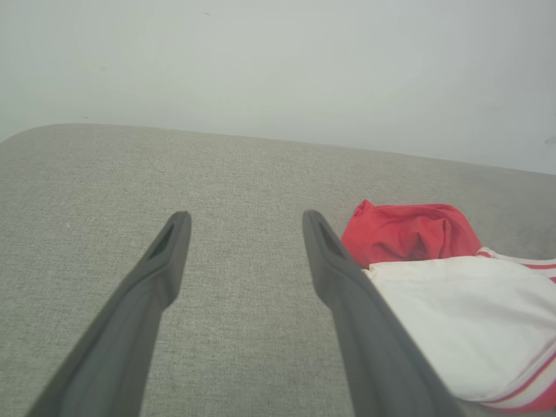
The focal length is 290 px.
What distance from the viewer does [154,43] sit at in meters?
0.516

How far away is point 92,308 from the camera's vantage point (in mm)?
199

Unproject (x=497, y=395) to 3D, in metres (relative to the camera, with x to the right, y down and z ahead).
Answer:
(0.140, 0.120, 0.186)

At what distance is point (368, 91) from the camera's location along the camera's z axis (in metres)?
0.609

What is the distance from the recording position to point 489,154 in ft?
2.394

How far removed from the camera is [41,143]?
370 millimetres

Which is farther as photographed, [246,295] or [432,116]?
[432,116]

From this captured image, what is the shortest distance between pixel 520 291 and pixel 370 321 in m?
0.205

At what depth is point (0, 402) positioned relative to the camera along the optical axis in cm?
14.9

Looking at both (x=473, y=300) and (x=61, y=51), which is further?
(x=61, y=51)

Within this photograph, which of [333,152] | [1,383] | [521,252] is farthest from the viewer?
[333,152]

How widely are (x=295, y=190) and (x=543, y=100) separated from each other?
2.276ft

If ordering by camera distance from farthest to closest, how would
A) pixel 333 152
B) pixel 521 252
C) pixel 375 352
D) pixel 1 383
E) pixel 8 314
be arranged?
1. pixel 333 152
2. pixel 521 252
3. pixel 8 314
4. pixel 1 383
5. pixel 375 352

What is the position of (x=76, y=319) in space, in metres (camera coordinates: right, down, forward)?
(-0.145, 0.081, 0.192)

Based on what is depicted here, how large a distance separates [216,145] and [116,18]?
0.329 metres

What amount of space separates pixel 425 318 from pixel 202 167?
0.290 m

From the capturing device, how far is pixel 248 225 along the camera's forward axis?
11.35 inches

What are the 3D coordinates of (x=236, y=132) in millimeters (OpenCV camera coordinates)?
(-97, -175, 640)

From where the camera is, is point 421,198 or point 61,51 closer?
point 421,198

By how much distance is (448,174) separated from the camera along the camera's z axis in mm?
465

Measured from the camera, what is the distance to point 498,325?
20.2cm

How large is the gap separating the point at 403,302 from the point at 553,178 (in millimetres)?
558

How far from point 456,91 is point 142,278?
748mm
